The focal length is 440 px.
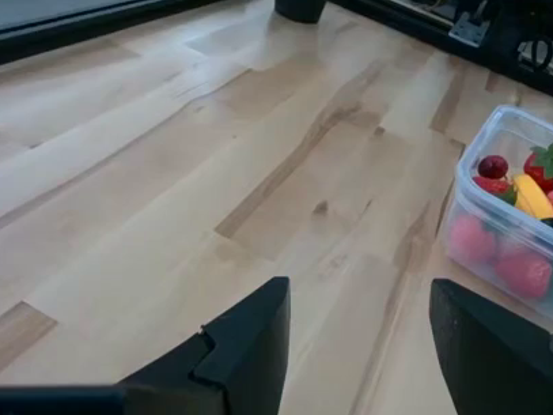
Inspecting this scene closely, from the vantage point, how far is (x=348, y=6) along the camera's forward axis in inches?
22.46

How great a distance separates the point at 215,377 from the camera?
0.200 ft

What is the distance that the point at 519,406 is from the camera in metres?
0.06

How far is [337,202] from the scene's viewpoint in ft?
0.94

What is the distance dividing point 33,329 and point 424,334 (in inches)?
7.34

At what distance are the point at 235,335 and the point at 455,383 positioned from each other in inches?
1.88

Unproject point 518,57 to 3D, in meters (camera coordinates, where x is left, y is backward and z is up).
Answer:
(-0.317, -0.548, 0.196)

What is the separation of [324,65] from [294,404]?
321 mm

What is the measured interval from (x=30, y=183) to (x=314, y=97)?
0.22 meters

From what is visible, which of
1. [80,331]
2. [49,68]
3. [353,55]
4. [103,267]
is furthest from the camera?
[353,55]

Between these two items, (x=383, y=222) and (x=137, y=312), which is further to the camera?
(x=383, y=222)

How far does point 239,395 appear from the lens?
0.207 ft

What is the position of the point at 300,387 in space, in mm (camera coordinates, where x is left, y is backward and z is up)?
(-12, -198, -82)

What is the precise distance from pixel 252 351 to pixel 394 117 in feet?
1.11

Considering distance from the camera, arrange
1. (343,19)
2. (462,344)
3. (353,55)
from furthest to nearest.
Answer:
(343,19) → (353,55) → (462,344)

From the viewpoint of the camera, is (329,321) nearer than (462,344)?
No

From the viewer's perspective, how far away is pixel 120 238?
0.24m

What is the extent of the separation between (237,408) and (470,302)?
0.05m

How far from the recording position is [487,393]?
0.07 meters

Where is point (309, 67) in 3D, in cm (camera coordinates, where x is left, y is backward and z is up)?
(-3.2, -41.3, 13.0)

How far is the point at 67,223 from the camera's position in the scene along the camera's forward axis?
24.6cm

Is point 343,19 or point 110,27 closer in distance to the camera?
point 110,27

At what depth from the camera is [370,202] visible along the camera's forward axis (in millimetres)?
293
